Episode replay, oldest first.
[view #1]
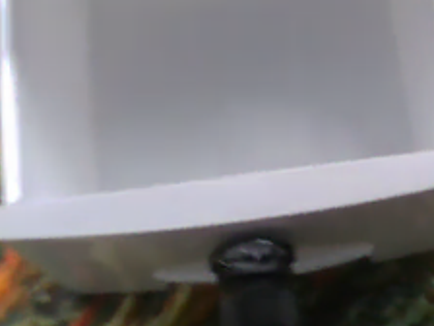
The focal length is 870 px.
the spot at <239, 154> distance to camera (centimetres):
38.2
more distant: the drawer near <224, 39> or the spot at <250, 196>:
drawer near <224, 39>
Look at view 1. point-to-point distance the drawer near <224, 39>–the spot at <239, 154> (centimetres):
5.7
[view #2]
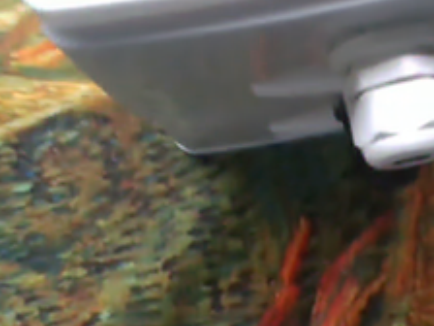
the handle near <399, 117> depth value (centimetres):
22.4
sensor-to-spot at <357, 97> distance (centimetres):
23.0
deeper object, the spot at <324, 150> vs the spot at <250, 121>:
spot at <324, 150>
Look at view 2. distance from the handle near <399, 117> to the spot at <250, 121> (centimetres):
11.4
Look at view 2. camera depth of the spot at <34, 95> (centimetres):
41.7
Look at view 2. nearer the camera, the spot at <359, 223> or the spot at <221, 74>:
spot at <221, 74>
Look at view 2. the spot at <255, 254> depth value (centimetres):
39.2
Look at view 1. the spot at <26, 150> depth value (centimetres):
30.7
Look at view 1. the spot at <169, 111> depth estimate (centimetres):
39.4
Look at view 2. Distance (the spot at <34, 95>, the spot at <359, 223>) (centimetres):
16.0
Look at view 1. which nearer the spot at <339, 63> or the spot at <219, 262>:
spot at <219, 262>
